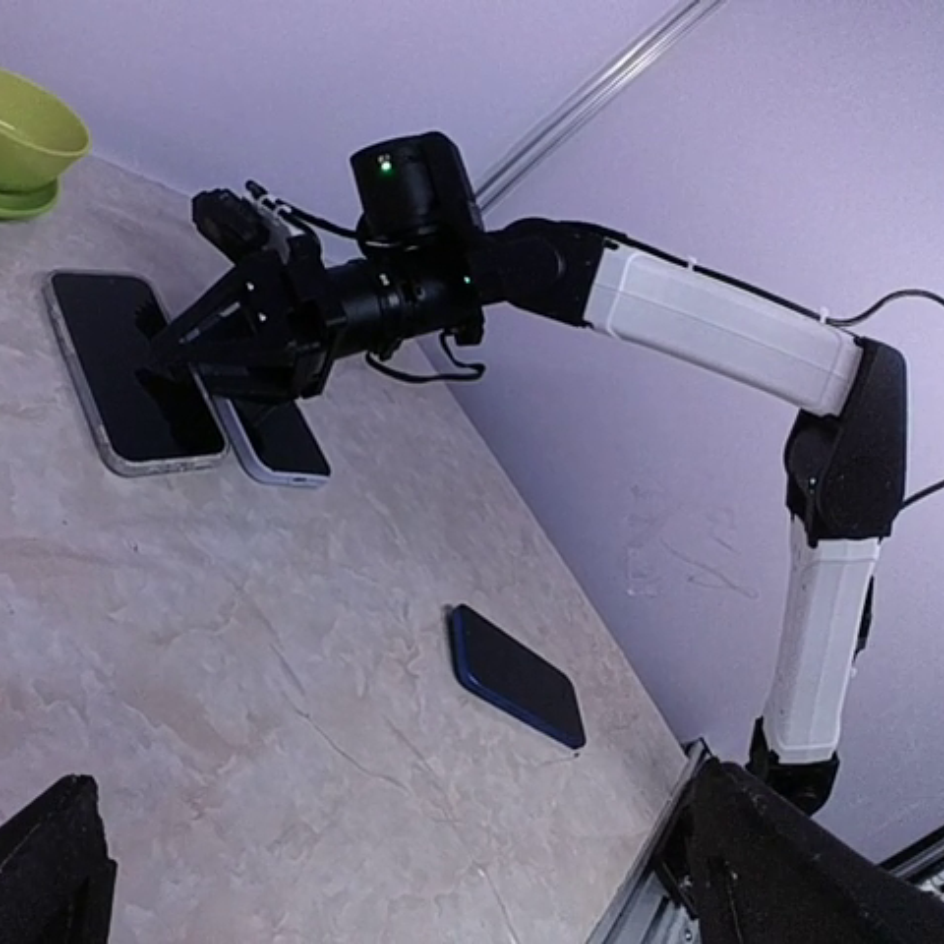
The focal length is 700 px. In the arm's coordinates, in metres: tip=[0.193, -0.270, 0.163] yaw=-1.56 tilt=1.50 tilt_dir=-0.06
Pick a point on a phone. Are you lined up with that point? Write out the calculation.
Phone: pixel (498, 669)
Going straight down, the gripper lands: below the image
Error right in the image ≈ 0.242 m
Error up in the image ≈ 0.272 m
Image right, in the arm's axes = (cos(yaw), sin(yaw)) = (cos(-1.56), sin(-1.56)) = (0.011, -1.000)
Image up, in the arm's axes = (-sin(yaw), cos(yaw)) = (1.000, 0.011)
Move = error right · image right + error up · image up = 0.242 · (0.011, -1.000) + 0.272 · (1.000, 0.011) = (0.275, -0.239) m
Goal = tip + move = (0.193, -0.270) + (0.275, -0.239) = (0.468, -0.509) m
Distance to move = √(0.275² + (-0.239)²) = 0.364 m
Lined up (within 0.02 m)? 0.364 ≥ 0.02, so no
